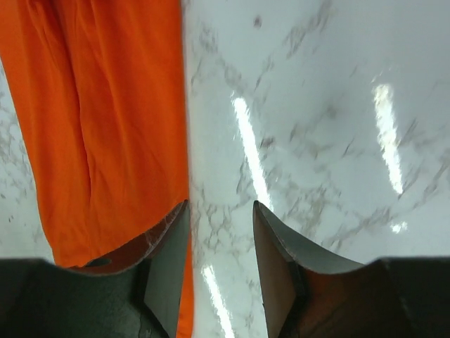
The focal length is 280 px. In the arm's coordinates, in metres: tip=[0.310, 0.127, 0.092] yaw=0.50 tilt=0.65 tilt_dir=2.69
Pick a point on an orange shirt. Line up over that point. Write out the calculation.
Orange shirt: pixel (94, 66)
Spot straight below the gripper: (261, 164)
Offset right in the image ≈ -0.149 m
Offset up in the image ≈ 0.073 m
Image right, in the arm's axes = (cos(yaw), sin(yaw)) = (cos(0.50), sin(0.50)) = (0.878, 0.479)
Image up, in the arm's axes = (-sin(yaw), cos(yaw)) = (-0.479, 0.878)
Move = offset right × image right + offset up × image up = -0.149 × (0.878, 0.479) + 0.073 × (-0.479, 0.878) = (-0.166, -0.007) m
Goal = tip + move = (0.310, 0.127) + (-0.166, -0.007) = (0.144, 0.120) m
Distance to move = √((-0.166)² + (-0.007)²) = 0.166 m
Already lined up (within 0.02 m)? 0.166 ≥ 0.02, so no
